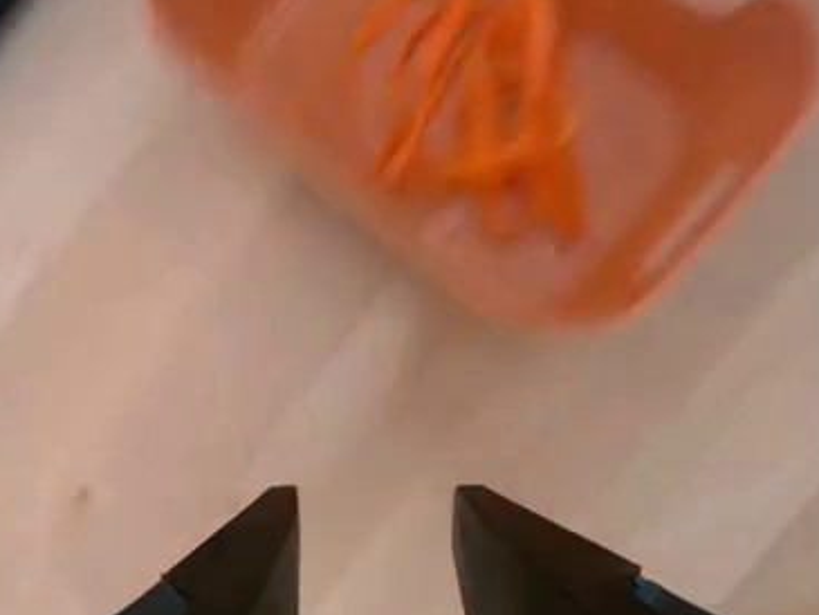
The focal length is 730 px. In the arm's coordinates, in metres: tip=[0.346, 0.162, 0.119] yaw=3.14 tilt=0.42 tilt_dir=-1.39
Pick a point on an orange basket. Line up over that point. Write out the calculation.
Orange basket: at (694, 79)
Where the gripper would land: (374, 487)
Error right in the picture ≈ 0.092 m
Error up in the picture ≈ 0.115 m
Picture right, in the arm's axes = (cos(yaw), sin(yaw)) = (cos(3.14), sin(3.14)) = (-1.000, 0.002)
Picture up, in the arm's axes = (-sin(yaw), cos(yaw)) = (-0.002, -1.000)
Move = error right × picture right + error up × picture up = 0.092 × (-1.000, 0.002) + 0.115 × (-0.002, -1.000) = (-0.092, -0.115) m
Goal = tip + move = (0.346, 0.162) + (-0.092, -0.115) = (0.254, 0.047) m
Length of the move = √((-0.092)² + (-0.115)²) = 0.147 m
Lined up already (within 0.02 m)? 0.147 ≥ 0.02, so no
